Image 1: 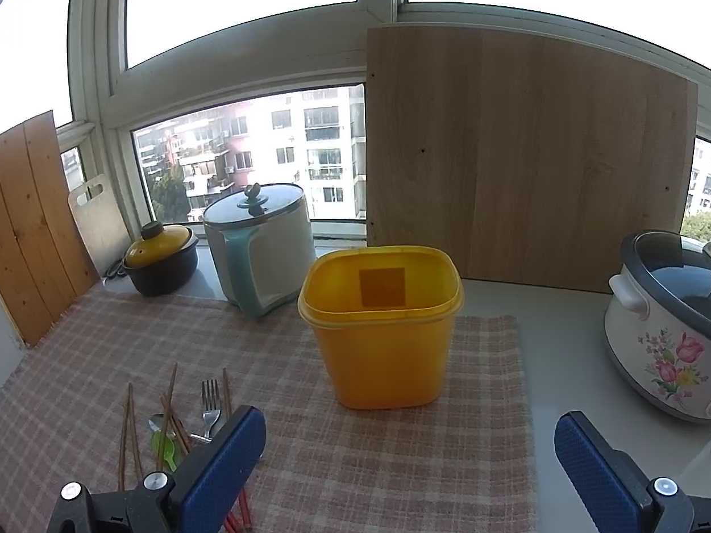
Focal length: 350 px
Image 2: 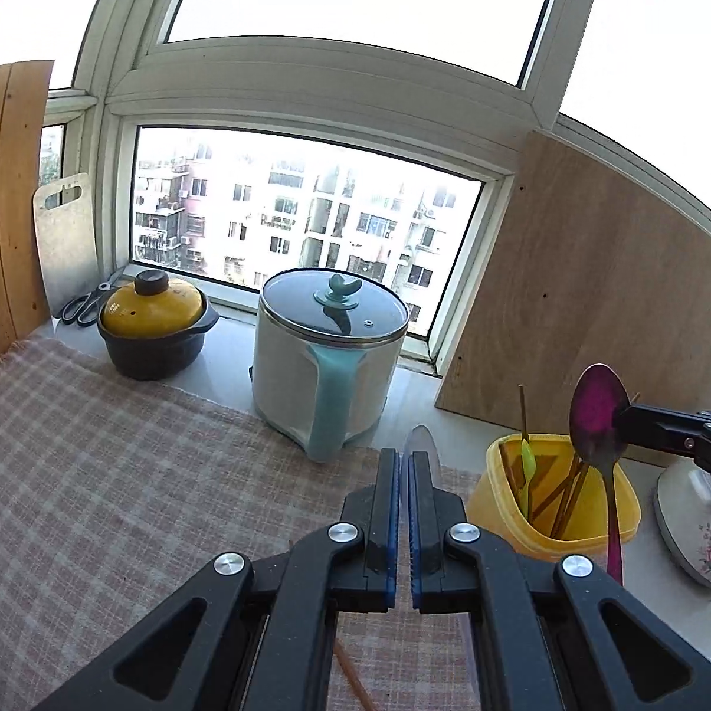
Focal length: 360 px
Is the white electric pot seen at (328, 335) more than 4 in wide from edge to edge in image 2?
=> yes
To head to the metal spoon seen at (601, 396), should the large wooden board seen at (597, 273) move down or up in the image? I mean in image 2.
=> down
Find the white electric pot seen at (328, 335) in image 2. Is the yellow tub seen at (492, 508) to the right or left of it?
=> right
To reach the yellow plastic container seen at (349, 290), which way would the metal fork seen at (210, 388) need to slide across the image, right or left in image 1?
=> right
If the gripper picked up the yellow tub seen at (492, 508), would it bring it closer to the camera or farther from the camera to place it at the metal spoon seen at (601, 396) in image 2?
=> closer
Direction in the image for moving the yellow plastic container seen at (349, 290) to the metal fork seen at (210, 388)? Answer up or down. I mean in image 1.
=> down
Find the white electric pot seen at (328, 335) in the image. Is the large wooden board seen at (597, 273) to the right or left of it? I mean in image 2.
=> right
